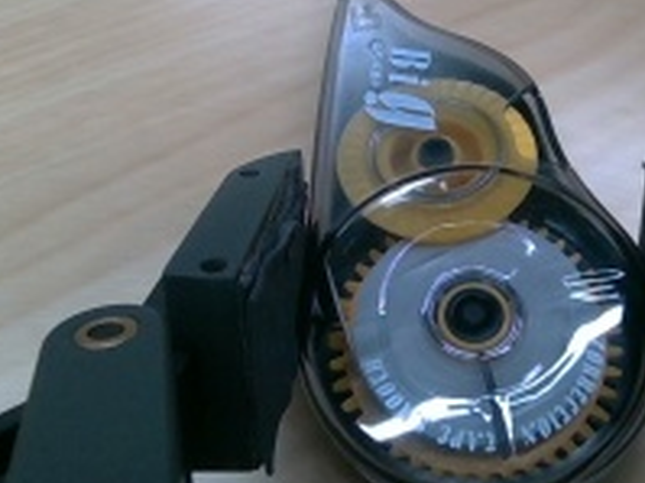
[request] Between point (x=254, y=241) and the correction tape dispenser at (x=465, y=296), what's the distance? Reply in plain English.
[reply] I get 3 cm.
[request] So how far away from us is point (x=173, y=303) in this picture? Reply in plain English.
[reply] 7 cm, roughly.
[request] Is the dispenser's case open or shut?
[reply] The dispenser's case is shut.
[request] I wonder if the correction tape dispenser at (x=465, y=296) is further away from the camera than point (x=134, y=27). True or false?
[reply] false
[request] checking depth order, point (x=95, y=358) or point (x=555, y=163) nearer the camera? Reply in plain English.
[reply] Point (x=95, y=358) is nearer the lens.
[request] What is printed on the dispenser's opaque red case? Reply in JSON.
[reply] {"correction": "the case is see-through and smoky grey, not opaque red", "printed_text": "includes 'Correction Tape'"}
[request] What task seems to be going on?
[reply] Gripping a correction tape dispenser
